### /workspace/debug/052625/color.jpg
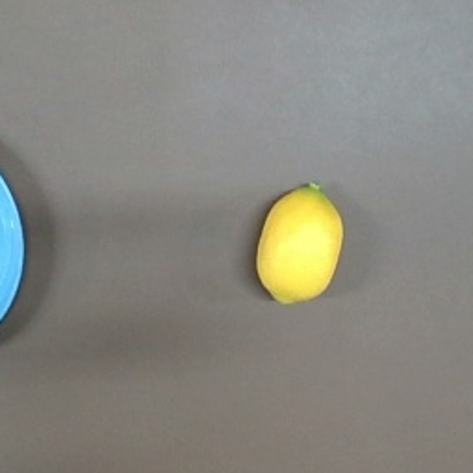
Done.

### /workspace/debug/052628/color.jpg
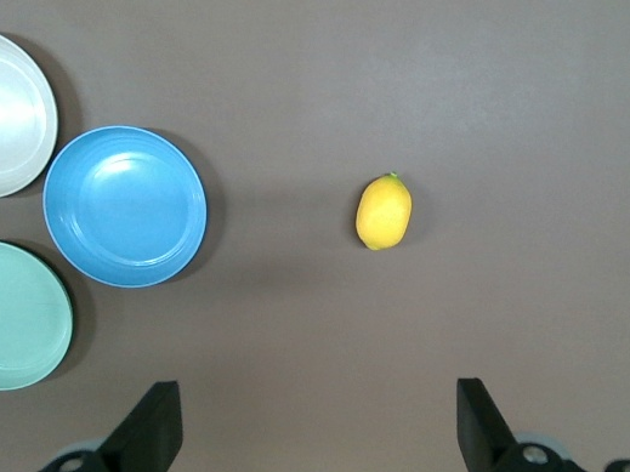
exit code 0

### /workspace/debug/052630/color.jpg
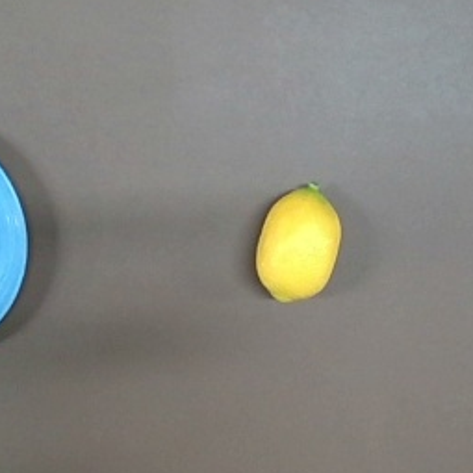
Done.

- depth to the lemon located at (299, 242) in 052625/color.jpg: 49.9 cm
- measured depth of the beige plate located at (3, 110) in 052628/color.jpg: 57.0 cm
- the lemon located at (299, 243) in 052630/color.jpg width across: 6.1 cm
